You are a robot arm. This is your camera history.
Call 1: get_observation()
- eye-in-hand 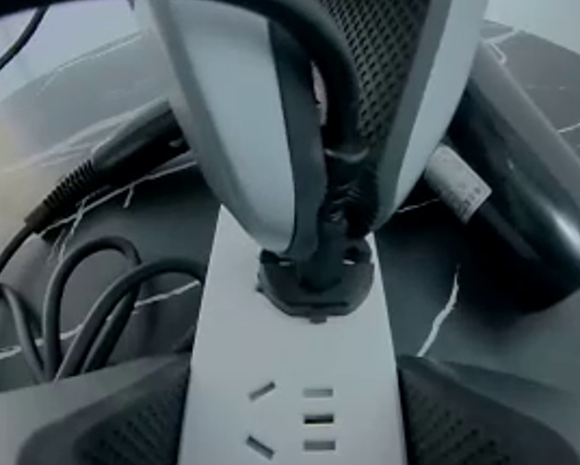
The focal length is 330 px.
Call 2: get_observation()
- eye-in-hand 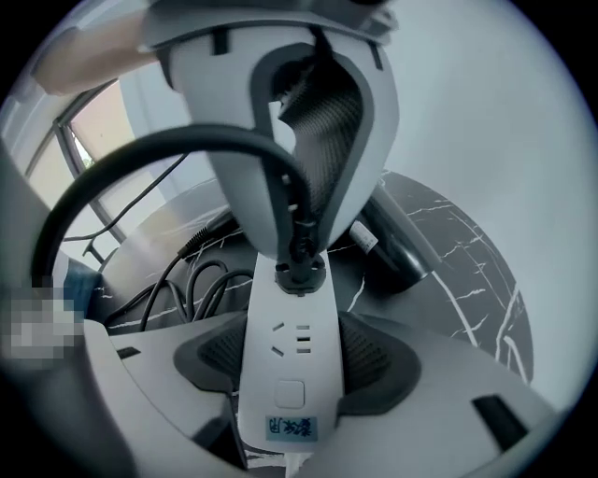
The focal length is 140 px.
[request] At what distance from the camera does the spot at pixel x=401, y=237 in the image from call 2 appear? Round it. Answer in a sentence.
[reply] The camera's distance to the spot at pixel x=401, y=237 in the image from call 2 comes out to 9 cm.
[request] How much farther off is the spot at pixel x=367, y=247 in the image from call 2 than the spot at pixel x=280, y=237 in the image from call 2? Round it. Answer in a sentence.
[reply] The distance from the camera to the spot at pixel x=367, y=247 in the image from call 2 minus the distance to the spot at pixel x=280, y=237 in the image from call 2 comes out to 3 cm.
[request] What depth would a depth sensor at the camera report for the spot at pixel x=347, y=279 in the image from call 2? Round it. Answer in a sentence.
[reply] The estimated depth of the spot at pixel x=347, y=279 in the image from call 2 from the camera is 13 cm.
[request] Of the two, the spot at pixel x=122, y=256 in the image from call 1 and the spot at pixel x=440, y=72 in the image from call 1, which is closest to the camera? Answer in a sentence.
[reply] In the depth comparison of the spot at pixel x=122, y=256 in the image from call 1 and the spot at pixel x=440, y=72 in the image from call 1, the closer one is the spot at pixel x=440, y=72 in the image from call 1.
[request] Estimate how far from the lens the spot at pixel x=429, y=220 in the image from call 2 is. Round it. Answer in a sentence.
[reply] The spot at pixel x=429, y=220 in the image from call 2 lies at roughly 18 cm from the camera.
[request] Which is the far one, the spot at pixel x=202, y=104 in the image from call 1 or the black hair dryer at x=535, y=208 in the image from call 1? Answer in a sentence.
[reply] Comparing the spot at pixel x=202, y=104 in the image from call 1 with the black hair dryer at x=535, y=208 in the image from call 1, the object at greater depth is the black hair dryer at x=535, y=208 in the image from call 1.
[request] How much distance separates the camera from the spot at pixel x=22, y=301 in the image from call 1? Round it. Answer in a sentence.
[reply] From the lens, the spot at pixel x=22, y=301 in the image from call 1 is about 14 cm away.
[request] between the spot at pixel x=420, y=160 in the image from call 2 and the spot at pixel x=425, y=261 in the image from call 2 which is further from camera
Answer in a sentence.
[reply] Between the spot at pixel x=420, y=160 in the image from call 2 and the spot at pixel x=425, y=261 in the image from call 2, the one lying at greater depth is the spot at pixel x=420, y=160 in the image from call 2.
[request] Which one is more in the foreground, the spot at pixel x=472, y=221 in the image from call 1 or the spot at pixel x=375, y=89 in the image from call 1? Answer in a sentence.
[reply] Between the spot at pixel x=472, y=221 in the image from call 1 and the spot at pixel x=375, y=89 in the image from call 1, the one more in the foreground is the spot at pixel x=375, y=89 in the image from call 1.
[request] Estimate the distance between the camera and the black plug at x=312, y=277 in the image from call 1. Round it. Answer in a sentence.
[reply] The estimated depth of the black plug at x=312, y=277 in the image from call 1 from the camera is 8 cm.
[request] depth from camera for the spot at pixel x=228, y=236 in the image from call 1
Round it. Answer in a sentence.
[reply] The spot at pixel x=228, y=236 in the image from call 1 lies at roughly 10 cm from the camera.
